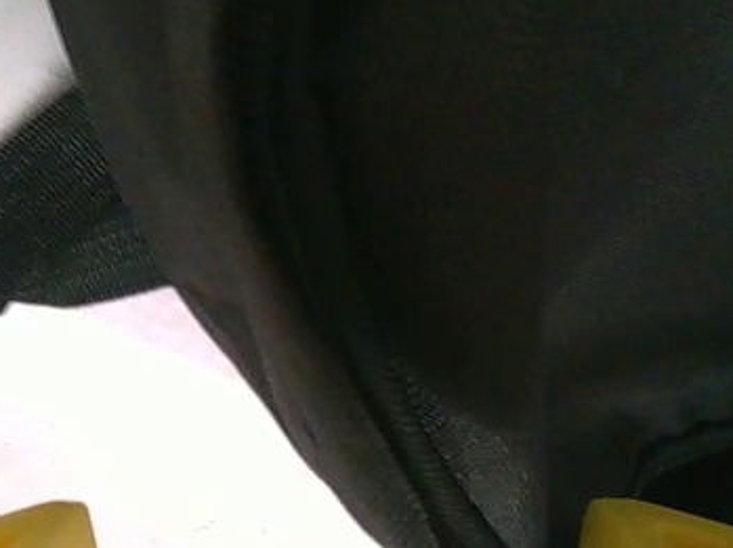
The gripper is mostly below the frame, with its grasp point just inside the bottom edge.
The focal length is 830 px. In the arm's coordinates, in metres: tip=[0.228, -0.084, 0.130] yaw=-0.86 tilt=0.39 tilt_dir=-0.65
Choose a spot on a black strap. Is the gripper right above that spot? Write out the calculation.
Black strap: at (51, 206)
Where the gripper would land: (169, 240)
Gap right in the image ≈ -0.023 m
Gap up in the image ≈ 0.005 m
Image right, in the arm's axes = (cos(yaw), sin(yaw)) = (cos(-0.86), sin(-0.86)) = (0.652, -0.758)
Image up, in the arm's axes = (-sin(yaw), cos(yaw)) = (0.758, 0.652)
Move = gap right · image right + gap up · image up = -0.023 · (0.652, -0.758) + 0.005 · (0.758, 0.652) = (-0.011, 0.021) m
Target = tip + move = (0.228, -0.084) + (-0.011, 0.021) = (0.217, -0.063) m
Length of the move = √((-0.011)² + 0.021²) = 0.024 m
Lined up (within 0.02 m)? 0.024 ≥ 0.02, so no
